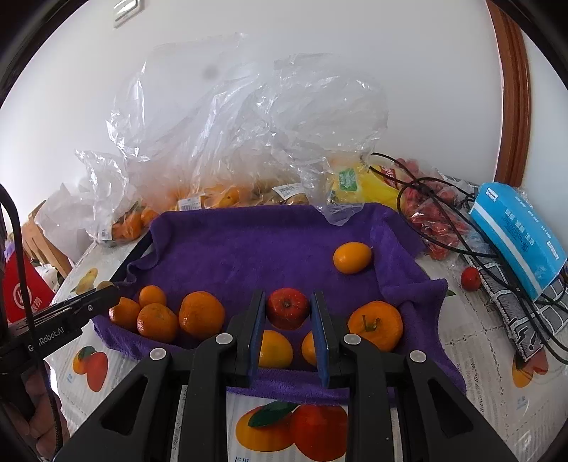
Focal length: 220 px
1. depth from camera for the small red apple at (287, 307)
4.3 inches
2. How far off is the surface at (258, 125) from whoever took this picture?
8.1 inches
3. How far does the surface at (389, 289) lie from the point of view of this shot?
6.6 inches
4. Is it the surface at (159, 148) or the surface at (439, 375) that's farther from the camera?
the surface at (159, 148)
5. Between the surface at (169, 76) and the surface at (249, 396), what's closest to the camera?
the surface at (249, 396)
